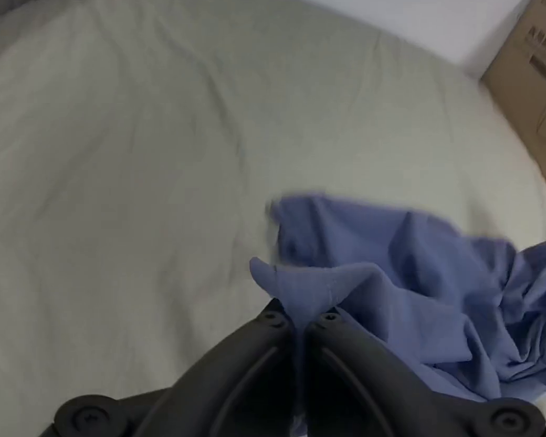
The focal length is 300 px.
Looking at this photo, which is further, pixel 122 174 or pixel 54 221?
pixel 122 174

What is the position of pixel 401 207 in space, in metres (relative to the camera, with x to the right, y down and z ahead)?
(0.166, -0.011, 0.364)

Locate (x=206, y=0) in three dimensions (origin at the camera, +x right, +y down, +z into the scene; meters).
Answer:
(-0.182, -0.529, 0.596)

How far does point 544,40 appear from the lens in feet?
1.840

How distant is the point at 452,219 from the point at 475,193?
4.40 inches

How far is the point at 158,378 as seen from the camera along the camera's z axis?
0.667 ft

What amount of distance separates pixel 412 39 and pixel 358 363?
3.787ft

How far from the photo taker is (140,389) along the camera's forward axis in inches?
7.65

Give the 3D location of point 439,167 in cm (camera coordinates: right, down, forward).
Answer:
(27.6, -7.9, 44.0)

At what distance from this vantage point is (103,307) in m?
0.220

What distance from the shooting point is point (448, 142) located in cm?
49.9

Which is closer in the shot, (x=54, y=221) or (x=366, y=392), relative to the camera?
(x=366, y=392)

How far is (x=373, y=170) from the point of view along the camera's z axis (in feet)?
1.277

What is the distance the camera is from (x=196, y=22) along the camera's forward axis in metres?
0.513

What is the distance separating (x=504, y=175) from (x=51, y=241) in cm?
75.1

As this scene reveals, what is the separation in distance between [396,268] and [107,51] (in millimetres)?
528

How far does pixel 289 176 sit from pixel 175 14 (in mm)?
476

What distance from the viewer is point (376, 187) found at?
0.373 meters

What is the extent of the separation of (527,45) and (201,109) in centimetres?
109.4

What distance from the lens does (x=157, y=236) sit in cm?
26.6

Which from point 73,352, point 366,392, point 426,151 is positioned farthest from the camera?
point 426,151

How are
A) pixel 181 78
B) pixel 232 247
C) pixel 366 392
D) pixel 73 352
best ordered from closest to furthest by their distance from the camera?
pixel 366 392
pixel 73 352
pixel 232 247
pixel 181 78

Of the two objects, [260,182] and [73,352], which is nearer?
[73,352]
